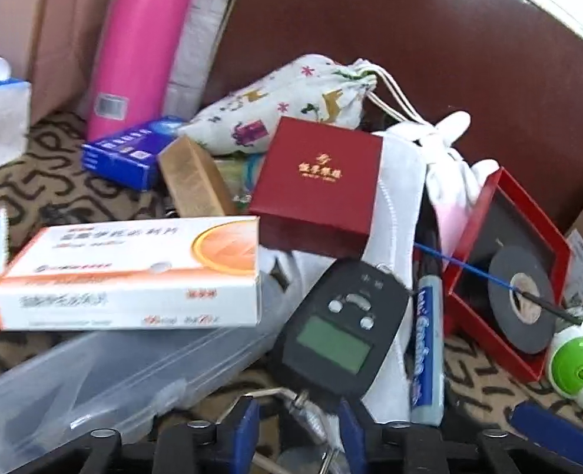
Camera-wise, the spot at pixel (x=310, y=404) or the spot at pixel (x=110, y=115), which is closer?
The spot at pixel (x=310, y=404)
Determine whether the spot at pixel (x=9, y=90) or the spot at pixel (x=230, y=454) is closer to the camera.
The spot at pixel (x=230, y=454)
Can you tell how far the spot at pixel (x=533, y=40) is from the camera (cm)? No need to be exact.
33 centimetres
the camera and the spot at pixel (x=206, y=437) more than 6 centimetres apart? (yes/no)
Yes
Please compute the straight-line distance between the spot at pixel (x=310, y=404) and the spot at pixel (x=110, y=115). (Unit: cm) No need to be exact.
27 centimetres
